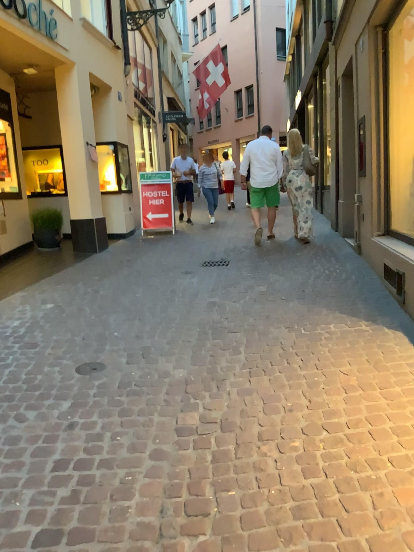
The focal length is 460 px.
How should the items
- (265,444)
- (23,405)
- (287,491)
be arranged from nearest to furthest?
(287,491)
(265,444)
(23,405)

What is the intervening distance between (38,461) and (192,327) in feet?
5.99

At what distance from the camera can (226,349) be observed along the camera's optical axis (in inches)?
129

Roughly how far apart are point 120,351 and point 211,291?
1.61 m

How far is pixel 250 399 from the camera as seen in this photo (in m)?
2.55

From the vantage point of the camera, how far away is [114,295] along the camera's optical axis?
4.77 metres

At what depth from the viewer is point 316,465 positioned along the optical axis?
76.3 inches

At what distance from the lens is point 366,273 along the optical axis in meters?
4.78

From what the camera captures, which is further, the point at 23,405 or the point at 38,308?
the point at 38,308

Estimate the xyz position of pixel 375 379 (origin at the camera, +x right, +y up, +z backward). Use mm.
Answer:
(950, -616, -2588)

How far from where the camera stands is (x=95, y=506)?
5.95ft

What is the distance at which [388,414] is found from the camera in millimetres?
2246

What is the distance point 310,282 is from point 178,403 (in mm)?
2538

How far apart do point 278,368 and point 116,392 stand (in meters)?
1.00

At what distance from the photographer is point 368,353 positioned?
2922mm

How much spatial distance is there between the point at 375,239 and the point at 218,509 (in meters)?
3.69

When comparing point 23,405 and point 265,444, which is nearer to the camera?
point 265,444

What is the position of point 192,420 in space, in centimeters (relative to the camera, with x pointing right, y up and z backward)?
(-7, -78, -239)

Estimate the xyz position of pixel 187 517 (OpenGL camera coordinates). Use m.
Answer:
(-0.07, -0.94, -1.74)

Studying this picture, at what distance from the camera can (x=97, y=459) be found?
6.91 feet

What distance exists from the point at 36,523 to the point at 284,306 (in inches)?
109

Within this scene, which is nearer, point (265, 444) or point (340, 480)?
point (340, 480)

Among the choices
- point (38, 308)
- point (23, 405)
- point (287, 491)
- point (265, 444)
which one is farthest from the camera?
point (38, 308)
